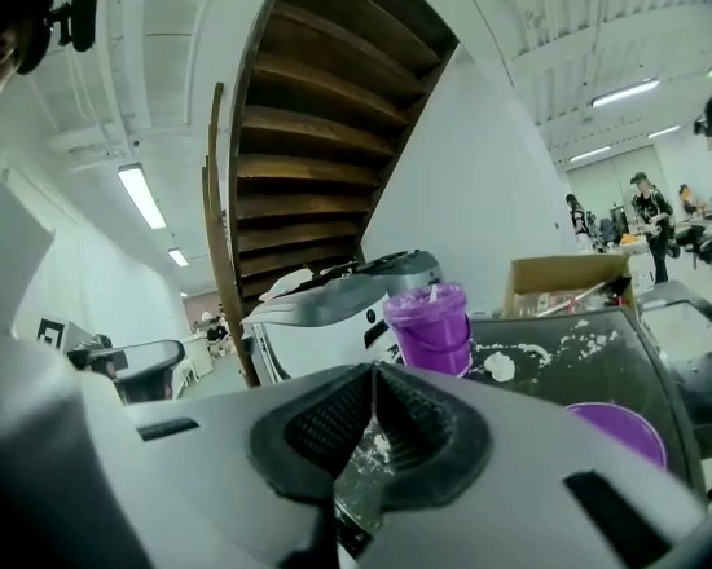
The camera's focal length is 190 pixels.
[INFO] the spot at (259,176) behind the spot at (306,305) (depth): 337 millimetres
[INFO] the spot at (294,150) behind the tub at (433,323) (depth): 731 millimetres
[INFO] the spot at (360,238) behind the spot at (374,126) (depth): 874 millimetres
[INFO] range to the spot at (430,93): 1001 millimetres
[INFO] the spot at (321,175) range from camera: 1207 millimetres
[INFO] 3D distance between the tub at (433,323) and the spot at (360,238): 1814 millimetres
